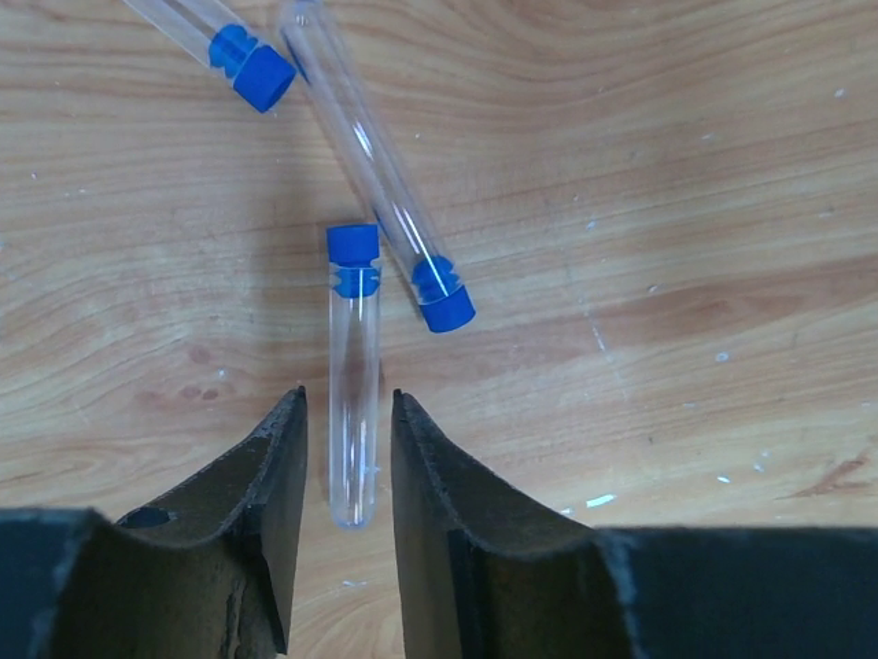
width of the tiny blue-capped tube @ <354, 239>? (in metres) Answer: Probably around 0.013 metres.
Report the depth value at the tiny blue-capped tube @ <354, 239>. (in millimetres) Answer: I'd estimate 141 millimetres.
